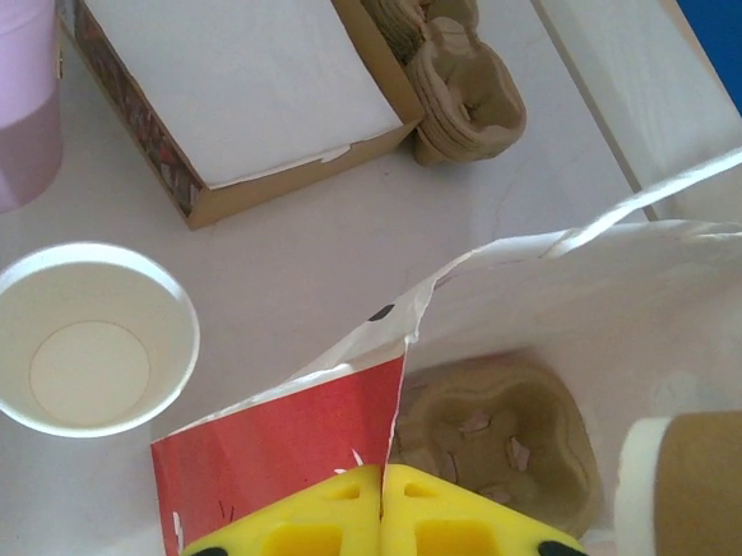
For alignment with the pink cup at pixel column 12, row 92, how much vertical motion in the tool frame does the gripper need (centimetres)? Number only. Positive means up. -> 6.2
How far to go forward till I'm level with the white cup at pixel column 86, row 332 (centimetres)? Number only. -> 19.0
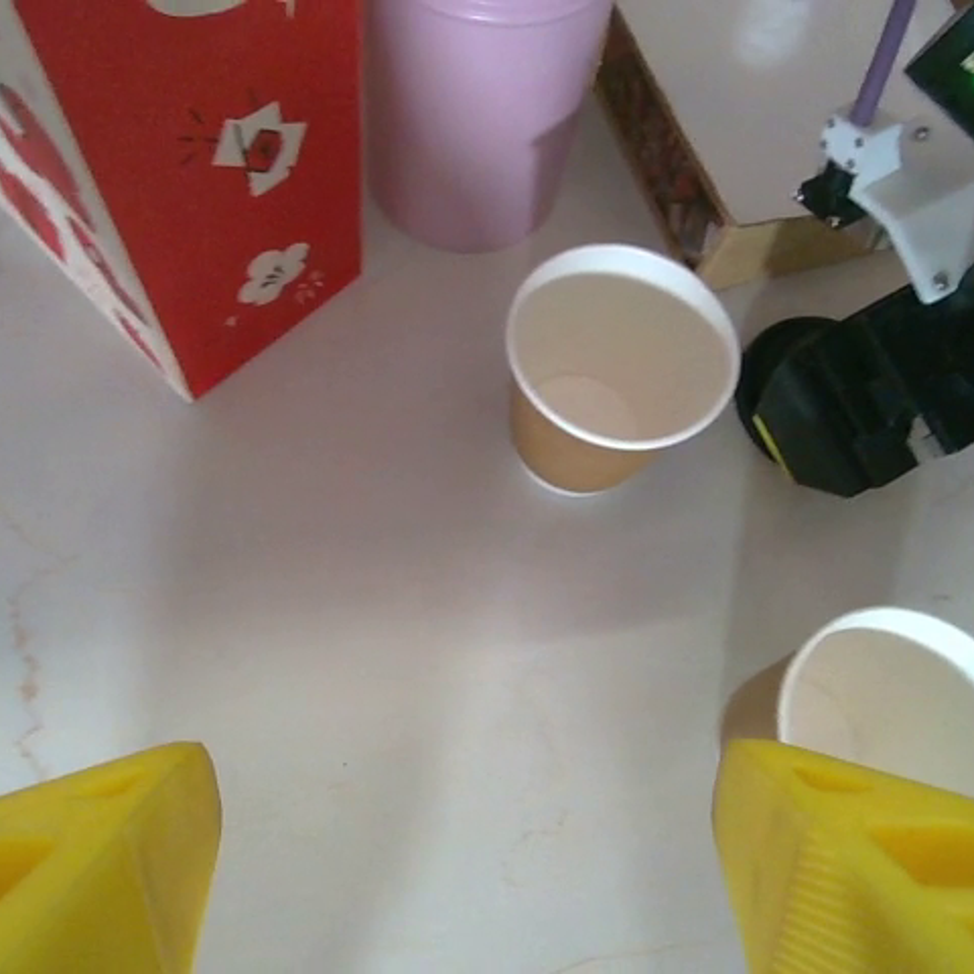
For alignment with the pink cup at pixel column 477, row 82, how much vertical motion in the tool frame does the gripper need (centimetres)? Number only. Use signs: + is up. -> 8.0
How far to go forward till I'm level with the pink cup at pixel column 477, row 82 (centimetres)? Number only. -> 28.7
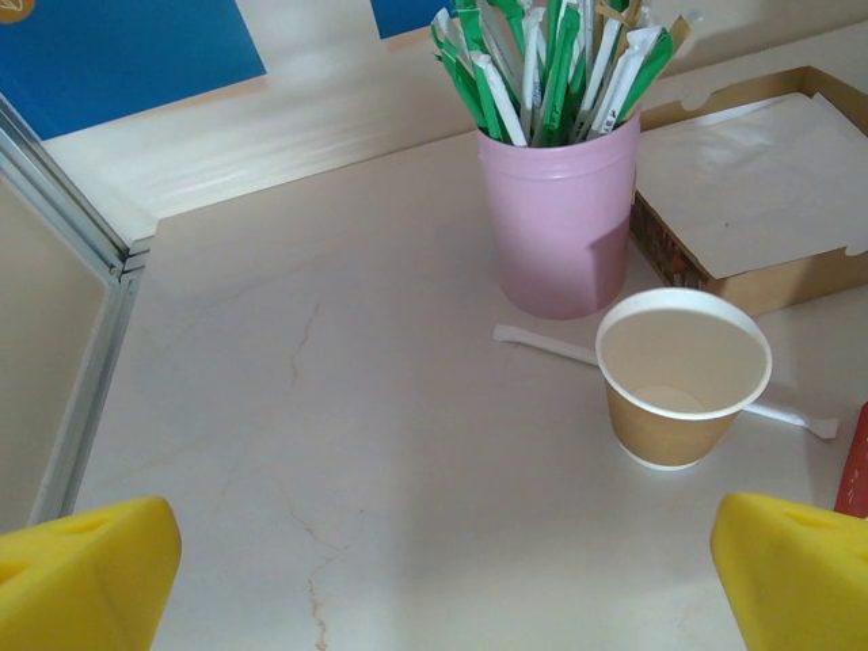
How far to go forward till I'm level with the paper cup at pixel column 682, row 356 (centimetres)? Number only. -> 23.0
